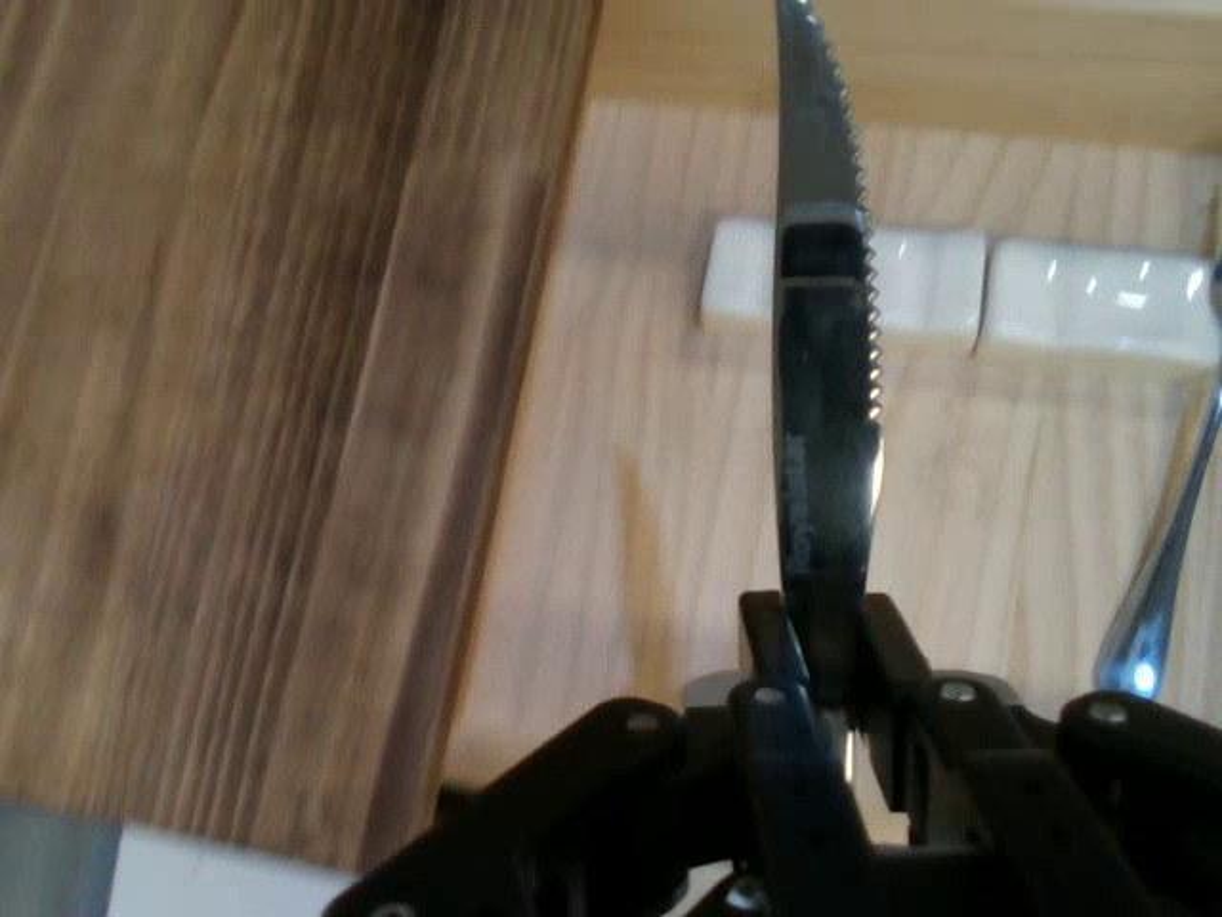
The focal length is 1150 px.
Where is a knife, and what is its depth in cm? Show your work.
Pixel: (825, 319)
Opposite edges: (774, 353), (877, 353)
Apparent size = 877 - 774 = 103 px
Actual size ≈ 1.4 cm
Distance = focal length · actual size / apparent size = 1150 · 1.4 / 103 = 15.6 cm
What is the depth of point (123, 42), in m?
0.415
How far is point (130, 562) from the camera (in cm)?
36.8
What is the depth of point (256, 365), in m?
0.378
